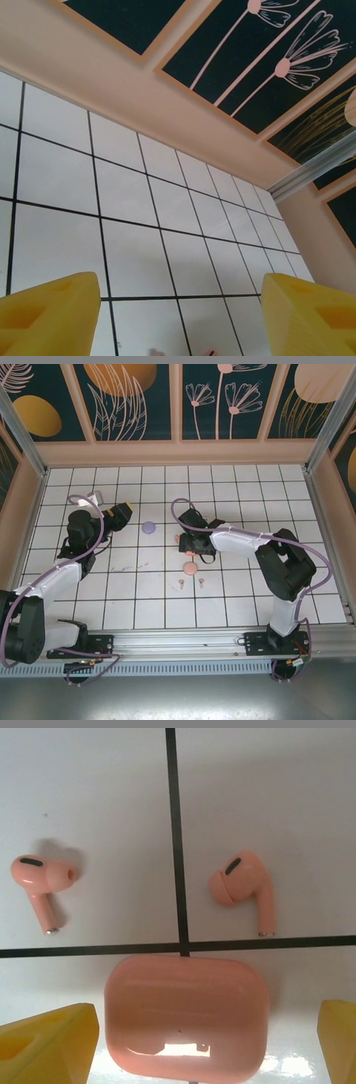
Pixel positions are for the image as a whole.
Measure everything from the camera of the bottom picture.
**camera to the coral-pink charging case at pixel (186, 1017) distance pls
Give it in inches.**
3.9 inches

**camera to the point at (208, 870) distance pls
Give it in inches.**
4.5 inches

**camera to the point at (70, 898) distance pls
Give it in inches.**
5.0 inches

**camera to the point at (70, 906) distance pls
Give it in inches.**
5.0 inches

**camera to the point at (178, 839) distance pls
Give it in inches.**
4.6 inches

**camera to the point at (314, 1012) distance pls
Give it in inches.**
4.3 inches

